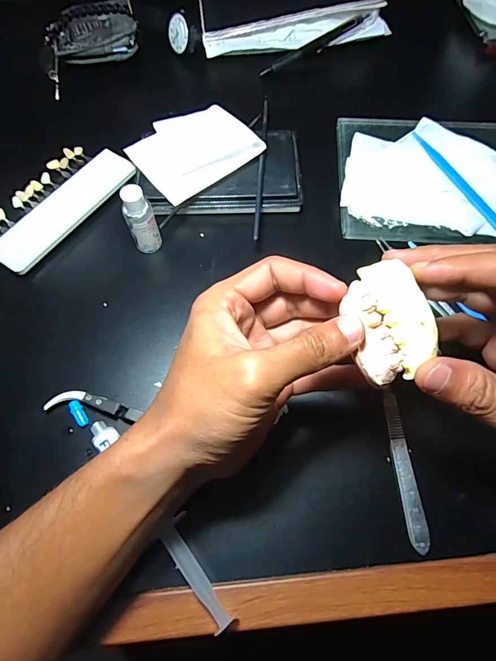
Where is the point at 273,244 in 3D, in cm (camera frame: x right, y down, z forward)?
(2.3, -7.8, 34.1)

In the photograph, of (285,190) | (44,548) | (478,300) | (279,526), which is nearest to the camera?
(44,548)

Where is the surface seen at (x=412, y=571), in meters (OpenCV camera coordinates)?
(0.101, 0.148, 0.231)

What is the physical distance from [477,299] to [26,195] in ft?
1.256

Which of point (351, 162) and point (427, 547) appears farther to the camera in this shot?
point (351, 162)

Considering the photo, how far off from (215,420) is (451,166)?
332 millimetres

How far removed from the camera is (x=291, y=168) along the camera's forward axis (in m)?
0.347

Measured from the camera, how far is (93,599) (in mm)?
187

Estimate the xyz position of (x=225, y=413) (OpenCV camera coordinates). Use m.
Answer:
(-0.010, 0.037, 0.169)

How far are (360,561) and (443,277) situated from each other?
18.1 centimetres

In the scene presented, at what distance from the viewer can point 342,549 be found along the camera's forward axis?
24.0 cm

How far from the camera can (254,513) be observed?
0.251 m

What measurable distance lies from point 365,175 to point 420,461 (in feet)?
0.833

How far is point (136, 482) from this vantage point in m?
0.179

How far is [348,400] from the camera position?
28.1 centimetres

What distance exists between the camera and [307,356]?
0.580 ft

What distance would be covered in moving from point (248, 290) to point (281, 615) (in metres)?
0.192

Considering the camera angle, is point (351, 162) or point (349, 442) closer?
point (349, 442)

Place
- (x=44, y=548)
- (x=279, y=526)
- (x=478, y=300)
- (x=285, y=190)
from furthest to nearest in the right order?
1. (x=285, y=190)
2. (x=279, y=526)
3. (x=478, y=300)
4. (x=44, y=548)

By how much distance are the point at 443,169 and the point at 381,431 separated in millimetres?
252

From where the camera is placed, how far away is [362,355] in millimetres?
191

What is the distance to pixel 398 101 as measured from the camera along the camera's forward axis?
50.2cm

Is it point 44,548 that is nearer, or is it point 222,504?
point 44,548
